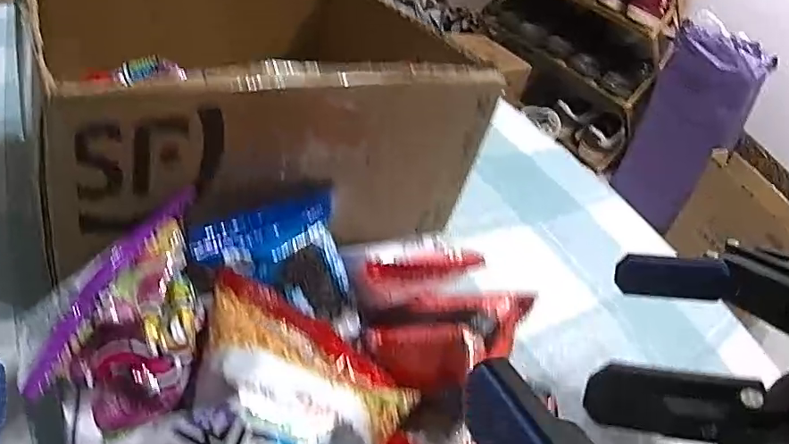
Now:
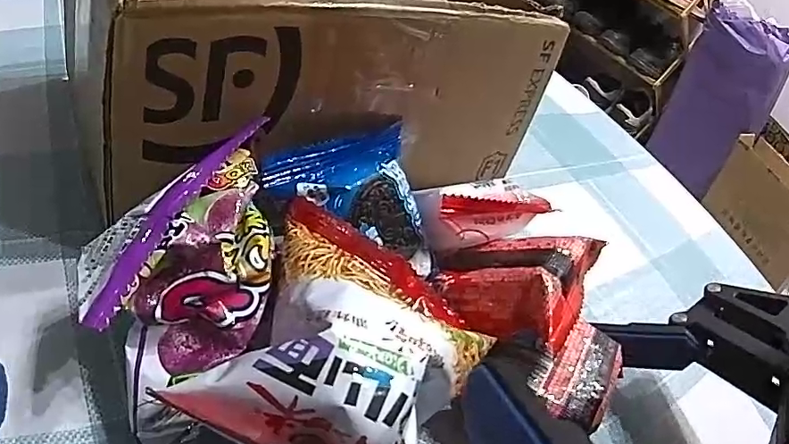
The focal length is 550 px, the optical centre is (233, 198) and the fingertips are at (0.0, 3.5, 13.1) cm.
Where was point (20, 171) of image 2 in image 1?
out of view
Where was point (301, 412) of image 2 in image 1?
out of view
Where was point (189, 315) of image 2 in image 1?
[119, 381]
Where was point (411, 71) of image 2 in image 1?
[339, 140]
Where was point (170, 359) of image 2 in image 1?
[103, 419]
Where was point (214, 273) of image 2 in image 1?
[138, 345]
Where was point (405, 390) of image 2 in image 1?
out of view
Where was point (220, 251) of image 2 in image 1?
[143, 325]
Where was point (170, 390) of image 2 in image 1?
out of view
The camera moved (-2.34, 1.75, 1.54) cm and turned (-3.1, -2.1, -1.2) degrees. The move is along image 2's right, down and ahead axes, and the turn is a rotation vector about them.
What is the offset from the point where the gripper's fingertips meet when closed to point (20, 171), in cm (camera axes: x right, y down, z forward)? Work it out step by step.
Match in image 1: out of view, so can't triangulate
Depth ≈ 31.2 cm
Right of the camera ≈ -12.7 cm
Down from the camera ≈ -1.7 cm
Offset = (right, down, depth) − fingertips = (-12.7, -1.7, 31.2) − (0.0, 3.5, 13.1) = (-12.7, -5.2, 18.1) cm
Between the fingers? no
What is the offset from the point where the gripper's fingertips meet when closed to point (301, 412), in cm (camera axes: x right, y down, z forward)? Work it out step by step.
Match in image 1: out of view, so can't triangulate
Depth ≈ 15.4 cm
Right of the camera ≈ 2.0 cm
Down from the camera ≈ 6.3 cm
Offset = (right, down, depth) − fingertips = (2.0, 6.3, 15.4) − (0.0, 3.5, 13.1) = (2.0, 2.8, 2.3) cm
Between the fingers? no
